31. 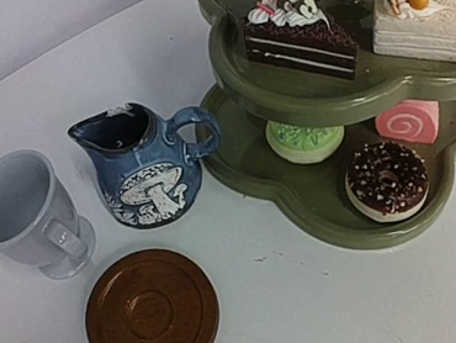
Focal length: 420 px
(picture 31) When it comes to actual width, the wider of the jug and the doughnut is the jug.
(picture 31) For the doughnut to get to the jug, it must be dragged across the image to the left.
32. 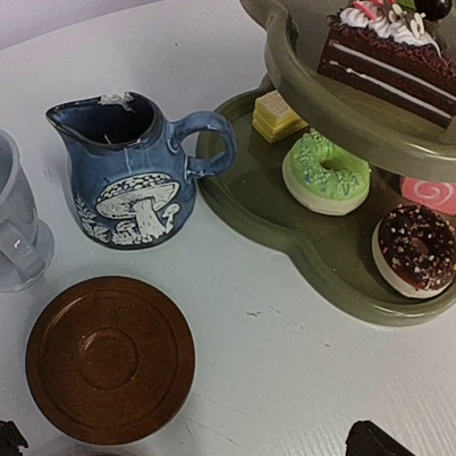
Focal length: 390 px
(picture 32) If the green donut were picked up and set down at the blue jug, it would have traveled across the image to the left.
